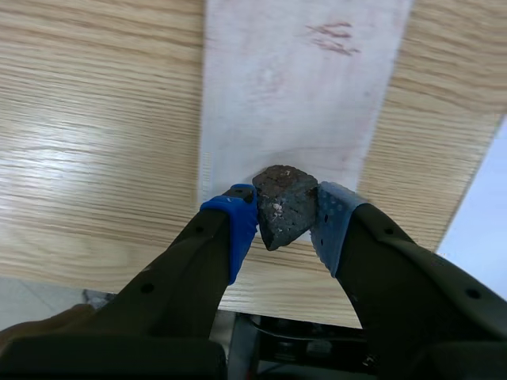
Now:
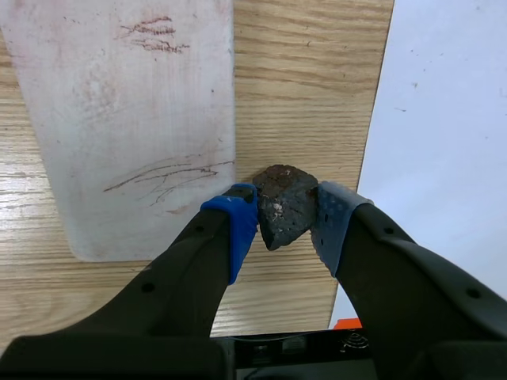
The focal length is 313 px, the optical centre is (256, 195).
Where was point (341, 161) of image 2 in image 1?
[452, 176]
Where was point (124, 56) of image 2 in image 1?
[301, 52]
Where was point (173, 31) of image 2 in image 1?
[350, 36]
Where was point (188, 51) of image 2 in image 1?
[357, 55]
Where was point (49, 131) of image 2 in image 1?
[215, 107]
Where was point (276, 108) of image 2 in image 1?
[407, 117]
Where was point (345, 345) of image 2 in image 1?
[368, 359]
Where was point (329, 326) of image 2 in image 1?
hidden
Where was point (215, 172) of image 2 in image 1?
[345, 166]
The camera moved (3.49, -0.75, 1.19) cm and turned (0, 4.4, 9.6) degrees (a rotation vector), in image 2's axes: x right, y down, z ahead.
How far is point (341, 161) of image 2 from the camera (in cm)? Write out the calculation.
Same point in image 1: (452, 176)
Lens distortion: small
Corrected for the turn = (452, 176) rotated by (0, -4.4, -9.6) degrees = (415, 148)
Parallax in x = 415 - 341 = 74 px
Pixels from centre = 415 - 256 = 159 px
Depth = (focal length * move right - pixels from centre * move ahead) / parallax = (313 * 3.49 - 159 * 1.19) / 74 = (1092.37 - 189.21) / 74 = 903.16 / 74 = 12.2 cm
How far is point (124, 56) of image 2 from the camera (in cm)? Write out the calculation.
Same point in image 1: (301, 52)
Lens distortion: small
Corrected for the turn = (301, 52) rotated by (0, -4.4, -9.6) degrees = (253, 49)
Parallax in x = 253 - 124 = 129 px
Pixels from centre = 253 - 256 = -3 px
Depth = (focal length * move right - pixels from centre * move ahead) / parallax = (313 * 3.49 - (-3) * 1.19) / 129 = (1092.37 - (-3.57)) / 129 = 1095.94 / 129 = 8.5 cm
